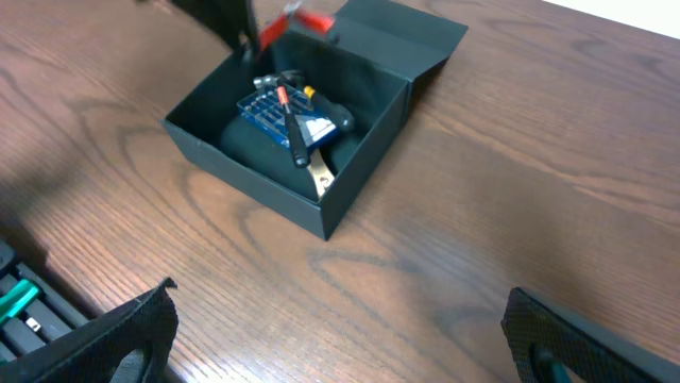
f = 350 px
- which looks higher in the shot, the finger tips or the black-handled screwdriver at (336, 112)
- the black-handled screwdriver at (336, 112)
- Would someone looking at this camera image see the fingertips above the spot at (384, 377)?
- yes
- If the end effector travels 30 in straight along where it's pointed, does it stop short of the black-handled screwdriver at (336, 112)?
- no
